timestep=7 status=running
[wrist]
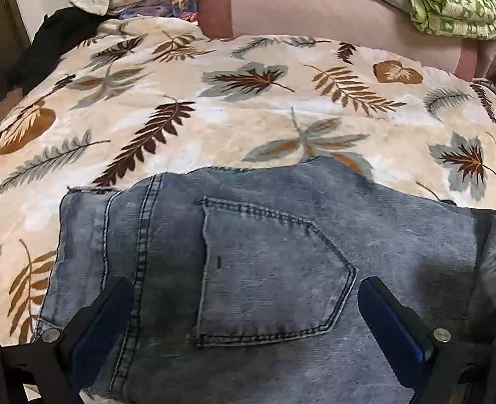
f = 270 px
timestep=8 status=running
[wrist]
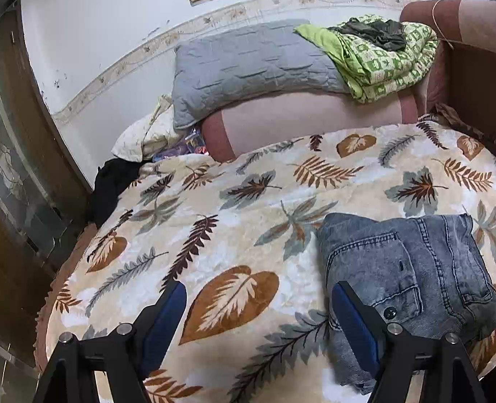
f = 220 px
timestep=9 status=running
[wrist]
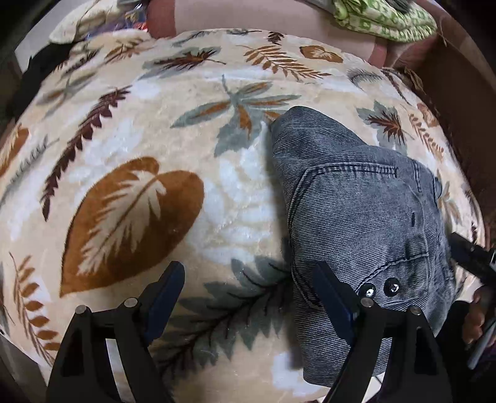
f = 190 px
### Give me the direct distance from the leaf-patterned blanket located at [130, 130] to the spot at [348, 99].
335 mm

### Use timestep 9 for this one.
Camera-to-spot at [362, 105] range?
250 mm

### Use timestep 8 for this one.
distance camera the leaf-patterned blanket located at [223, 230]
443 mm

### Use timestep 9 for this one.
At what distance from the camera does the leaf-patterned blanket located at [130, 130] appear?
172 mm

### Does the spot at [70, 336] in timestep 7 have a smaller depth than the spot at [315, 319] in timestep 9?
Yes

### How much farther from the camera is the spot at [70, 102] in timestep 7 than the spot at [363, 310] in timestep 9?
315 mm

